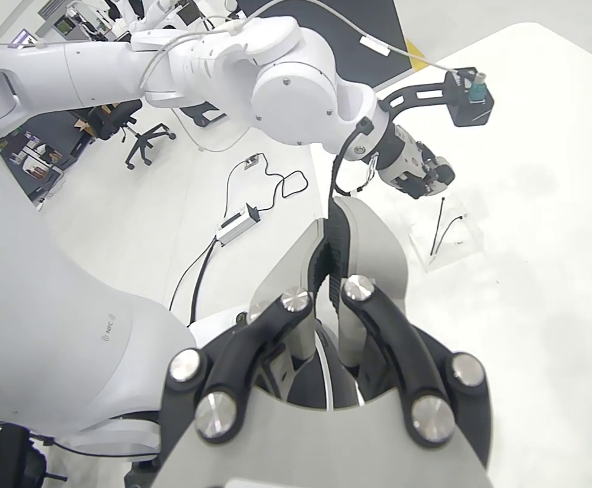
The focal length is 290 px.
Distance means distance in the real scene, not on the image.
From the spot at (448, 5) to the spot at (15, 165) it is 5.51 meters.
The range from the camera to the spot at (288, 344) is 0.09 meters.
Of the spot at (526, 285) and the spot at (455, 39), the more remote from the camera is the spot at (455, 39).
